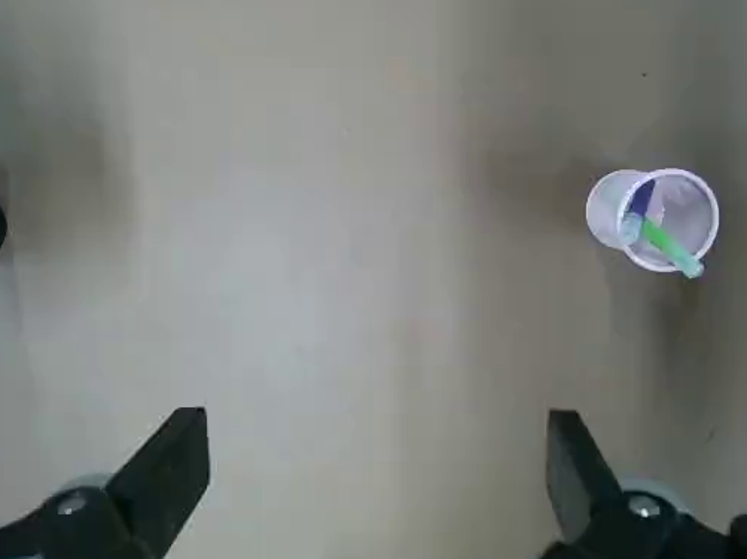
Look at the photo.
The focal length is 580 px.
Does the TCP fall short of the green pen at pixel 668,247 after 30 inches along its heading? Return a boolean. false
